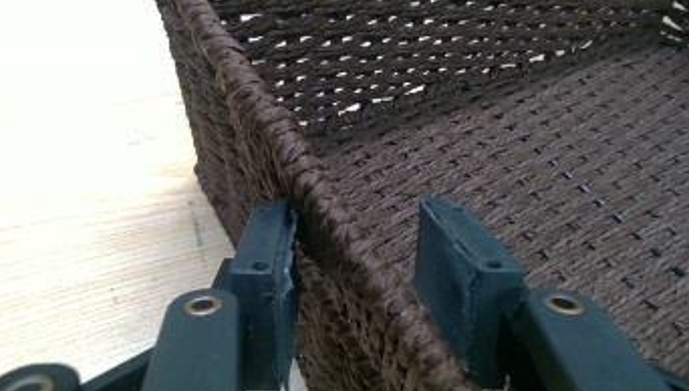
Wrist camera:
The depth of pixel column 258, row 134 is 10.4 centimeters.
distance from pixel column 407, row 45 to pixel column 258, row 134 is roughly 17.1 centimeters
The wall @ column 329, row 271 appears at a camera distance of 9.1 centimeters.
